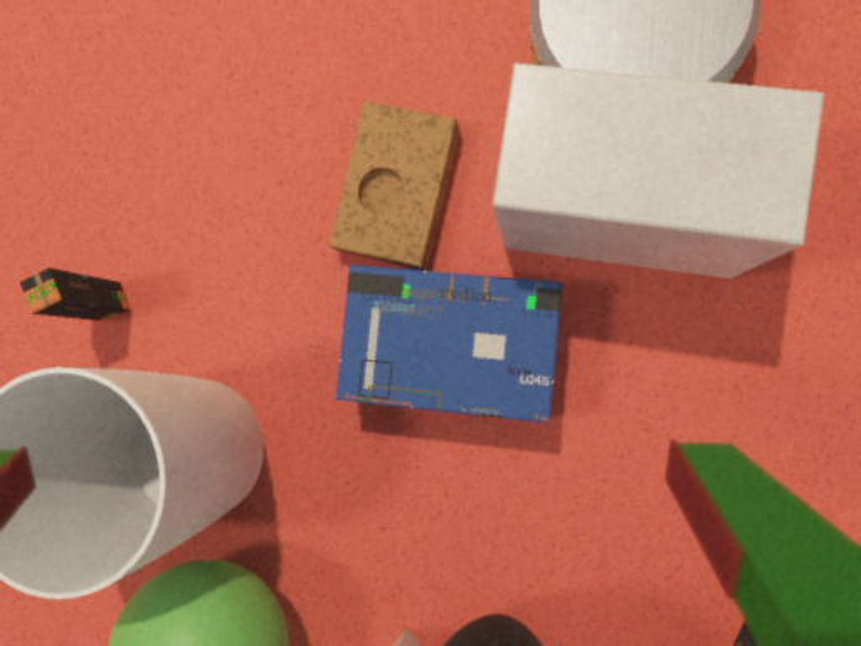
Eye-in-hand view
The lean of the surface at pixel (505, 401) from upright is 90 deg.
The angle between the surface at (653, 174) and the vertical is 90 deg.
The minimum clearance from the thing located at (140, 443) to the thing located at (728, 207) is 12.4 centimeters.
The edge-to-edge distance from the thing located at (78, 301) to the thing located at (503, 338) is 10.7 centimeters.
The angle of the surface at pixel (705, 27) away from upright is 90 deg.
